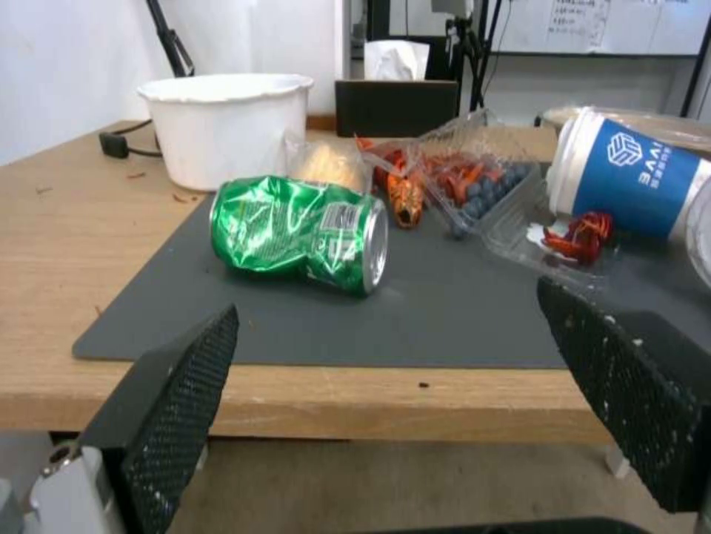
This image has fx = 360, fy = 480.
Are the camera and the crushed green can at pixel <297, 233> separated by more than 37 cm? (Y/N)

N.

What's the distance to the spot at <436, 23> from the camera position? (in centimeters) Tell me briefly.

233.6 cm.

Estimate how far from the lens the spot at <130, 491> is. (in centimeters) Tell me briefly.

About 6.6 cm.

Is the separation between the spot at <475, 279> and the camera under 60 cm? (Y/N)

Y.

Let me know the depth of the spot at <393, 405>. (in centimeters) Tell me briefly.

Roughly 20.6 cm.

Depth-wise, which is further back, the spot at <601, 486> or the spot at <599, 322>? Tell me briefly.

The spot at <601, 486>, I'd say.

